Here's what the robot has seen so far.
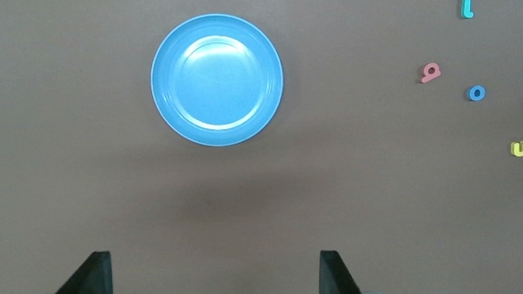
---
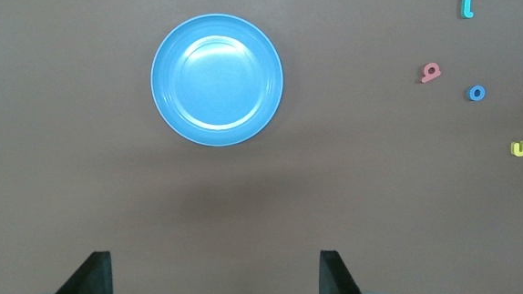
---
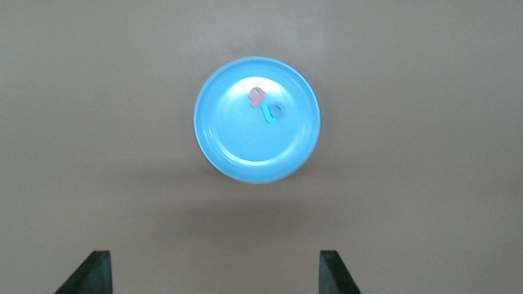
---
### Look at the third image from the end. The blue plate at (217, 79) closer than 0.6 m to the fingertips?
yes

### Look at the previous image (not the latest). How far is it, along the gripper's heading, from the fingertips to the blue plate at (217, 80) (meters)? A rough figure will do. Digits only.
0.39

